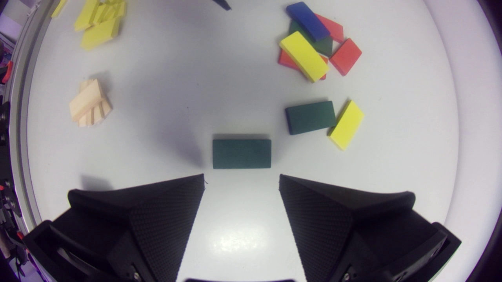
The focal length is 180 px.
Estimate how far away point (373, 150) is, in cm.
14.7
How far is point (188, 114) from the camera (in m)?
0.128
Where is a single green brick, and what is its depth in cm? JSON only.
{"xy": [242, 153], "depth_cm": 12.6}
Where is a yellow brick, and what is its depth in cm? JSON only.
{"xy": [346, 124], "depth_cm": 13.6}
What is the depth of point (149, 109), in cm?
12.5
